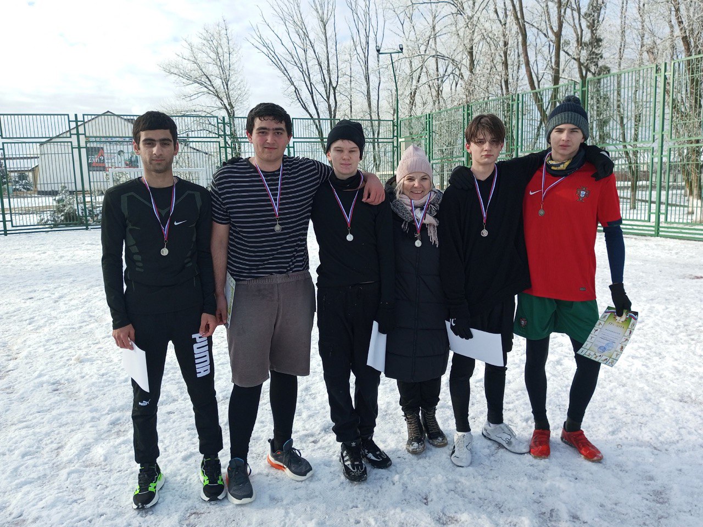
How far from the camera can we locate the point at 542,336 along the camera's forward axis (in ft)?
9.91

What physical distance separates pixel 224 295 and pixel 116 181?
1726cm

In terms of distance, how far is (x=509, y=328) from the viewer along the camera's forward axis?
2.99 m

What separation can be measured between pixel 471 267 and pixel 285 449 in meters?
1.54

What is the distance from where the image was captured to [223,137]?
18.8 m

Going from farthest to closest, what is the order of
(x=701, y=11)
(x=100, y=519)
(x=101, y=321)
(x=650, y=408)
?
(x=701, y=11)
(x=101, y=321)
(x=650, y=408)
(x=100, y=519)

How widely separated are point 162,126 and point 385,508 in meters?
2.31

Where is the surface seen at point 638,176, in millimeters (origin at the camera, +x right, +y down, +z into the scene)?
(7235, -2195, 12484)

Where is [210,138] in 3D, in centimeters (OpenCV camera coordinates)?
(-519, -459, 1817)

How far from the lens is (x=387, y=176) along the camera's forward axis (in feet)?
73.2

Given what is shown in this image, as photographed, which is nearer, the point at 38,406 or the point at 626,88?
the point at 38,406

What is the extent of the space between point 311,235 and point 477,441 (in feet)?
35.4

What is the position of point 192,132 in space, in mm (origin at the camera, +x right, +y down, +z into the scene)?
(-6693, -5537, 20844)

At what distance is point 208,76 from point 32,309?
28093mm

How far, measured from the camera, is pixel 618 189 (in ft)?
42.0

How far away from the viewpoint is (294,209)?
276cm

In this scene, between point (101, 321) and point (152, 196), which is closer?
point (152, 196)

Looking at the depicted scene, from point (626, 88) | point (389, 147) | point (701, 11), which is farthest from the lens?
point (389, 147)

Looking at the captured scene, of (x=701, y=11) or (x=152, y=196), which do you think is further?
(x=701, y=11)

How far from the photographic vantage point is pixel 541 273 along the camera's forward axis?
9.66 ft

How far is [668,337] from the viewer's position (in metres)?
4.80

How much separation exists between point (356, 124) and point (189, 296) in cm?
134

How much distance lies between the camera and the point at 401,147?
20984mm
